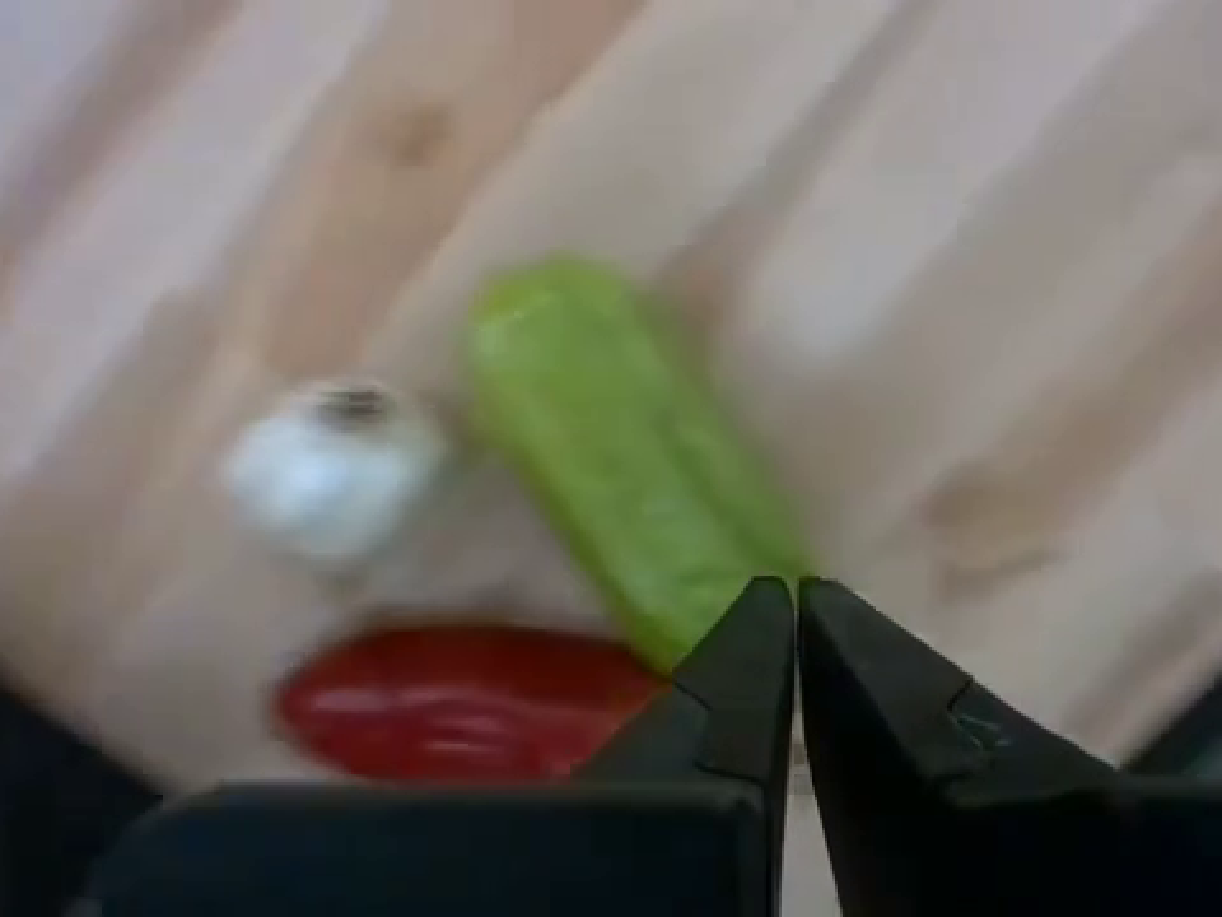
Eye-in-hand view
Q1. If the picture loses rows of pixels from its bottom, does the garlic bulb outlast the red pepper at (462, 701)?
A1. Yes.

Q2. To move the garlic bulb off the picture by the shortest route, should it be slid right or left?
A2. Left.

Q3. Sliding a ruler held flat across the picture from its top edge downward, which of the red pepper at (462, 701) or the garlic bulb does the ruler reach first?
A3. The garlic bulb.

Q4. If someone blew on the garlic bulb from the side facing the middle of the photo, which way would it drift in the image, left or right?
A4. Left.

